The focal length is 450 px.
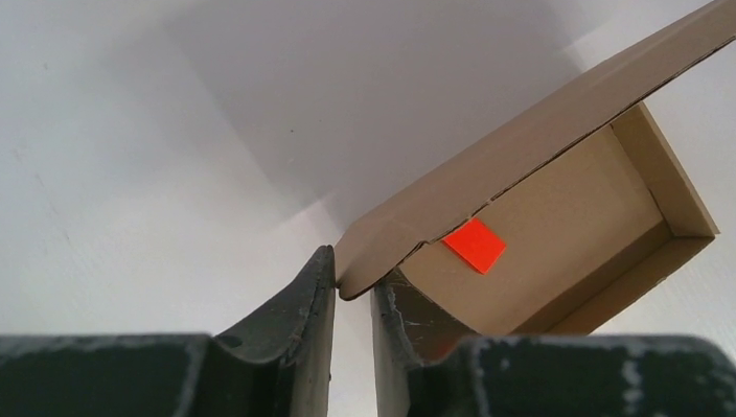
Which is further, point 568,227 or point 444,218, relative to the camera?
point 568,227

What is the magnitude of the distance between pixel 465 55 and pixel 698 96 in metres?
0.179

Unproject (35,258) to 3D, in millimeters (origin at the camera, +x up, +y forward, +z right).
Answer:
(-30, 258, -197)

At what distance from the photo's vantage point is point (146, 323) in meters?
0.268

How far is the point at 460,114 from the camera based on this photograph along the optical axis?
30.0 cm

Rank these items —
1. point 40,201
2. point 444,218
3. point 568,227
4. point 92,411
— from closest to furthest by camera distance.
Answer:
point 92,411 < point 444,218 < point 40,201 < point 568,227

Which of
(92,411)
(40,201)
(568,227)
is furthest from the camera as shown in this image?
(568,227)

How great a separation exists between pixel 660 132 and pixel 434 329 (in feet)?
0.954

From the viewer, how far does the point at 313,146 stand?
28.5 centimetres

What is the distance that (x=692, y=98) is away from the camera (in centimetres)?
32.9

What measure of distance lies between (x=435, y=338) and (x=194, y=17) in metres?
0.271

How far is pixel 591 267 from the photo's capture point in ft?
1.008

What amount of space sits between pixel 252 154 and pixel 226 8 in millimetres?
93

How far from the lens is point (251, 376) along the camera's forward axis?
0.144 feet

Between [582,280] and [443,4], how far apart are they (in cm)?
20.8

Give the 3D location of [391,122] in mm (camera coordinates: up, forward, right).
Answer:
(56, 293, 15)

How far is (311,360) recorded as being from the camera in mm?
73

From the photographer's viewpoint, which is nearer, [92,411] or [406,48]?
[92,411]

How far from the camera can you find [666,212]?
0.313 meters

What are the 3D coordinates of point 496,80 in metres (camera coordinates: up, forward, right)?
(0.086, 0.305, 0.086)

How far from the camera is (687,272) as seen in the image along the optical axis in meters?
0.327

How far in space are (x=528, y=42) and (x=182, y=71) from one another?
0.230 m
